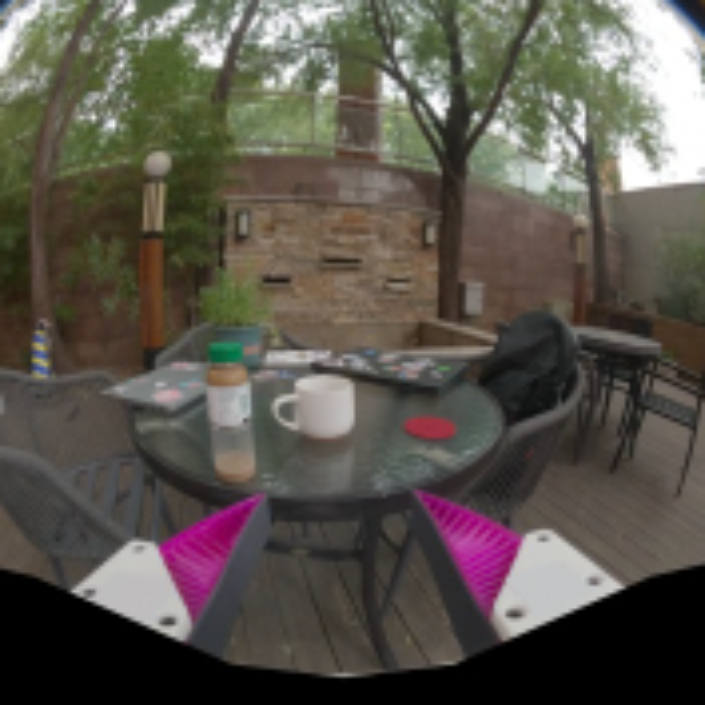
(1) Next: the spot at pixel (125, 109) or the white mug, which is closer to the camera?
Solution: the white mug
(2) does the camera sit more than 0.3 metres from the dark bag
Solution: yes
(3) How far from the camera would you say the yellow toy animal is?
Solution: I can't spot any yellow toy animal.
(4) Does the photo show a brick wall?
Solution: yes
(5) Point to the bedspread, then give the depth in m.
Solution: The camera can't see the bedspread from here.
(6) Locate a bottle with one point.
Solution: (233, 388)
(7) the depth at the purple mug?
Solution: I can't find the purple mug in this picture.
